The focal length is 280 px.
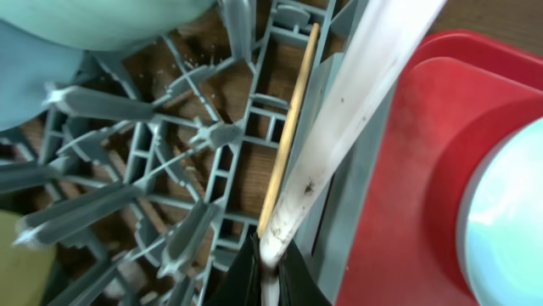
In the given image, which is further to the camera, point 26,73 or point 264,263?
point 26,73

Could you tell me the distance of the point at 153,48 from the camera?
0.178 metres

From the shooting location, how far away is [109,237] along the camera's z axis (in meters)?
0.186

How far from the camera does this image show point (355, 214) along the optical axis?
9.9 centimetres

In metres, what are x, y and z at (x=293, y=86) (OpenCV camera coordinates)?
(0.014, -0.046, 0.186)

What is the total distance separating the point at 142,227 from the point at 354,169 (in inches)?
5.33

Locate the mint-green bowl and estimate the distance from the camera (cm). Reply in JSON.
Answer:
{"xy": [111, 17], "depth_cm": 9.4}

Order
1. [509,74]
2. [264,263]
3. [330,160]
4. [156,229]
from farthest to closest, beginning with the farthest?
[509,74], [156,229], [264,263], [330,160]

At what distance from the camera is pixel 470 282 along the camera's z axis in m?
0.193

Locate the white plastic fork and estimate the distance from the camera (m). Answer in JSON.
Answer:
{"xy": [340, 127], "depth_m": 0.055}

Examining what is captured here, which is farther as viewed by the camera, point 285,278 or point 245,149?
point 245,149

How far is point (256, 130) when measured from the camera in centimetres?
18.3

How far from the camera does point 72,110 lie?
0.322 feet

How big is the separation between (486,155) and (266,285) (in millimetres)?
208

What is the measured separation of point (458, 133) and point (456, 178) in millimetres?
34

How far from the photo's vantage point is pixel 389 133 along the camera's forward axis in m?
0.198

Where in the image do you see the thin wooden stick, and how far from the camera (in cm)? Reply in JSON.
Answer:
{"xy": [288, 135], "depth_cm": 16.7}

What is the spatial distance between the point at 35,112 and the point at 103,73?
4.5 cm

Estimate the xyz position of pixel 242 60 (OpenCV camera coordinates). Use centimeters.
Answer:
(-2.0, -6.1, 18.1)

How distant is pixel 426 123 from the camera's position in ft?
0.655
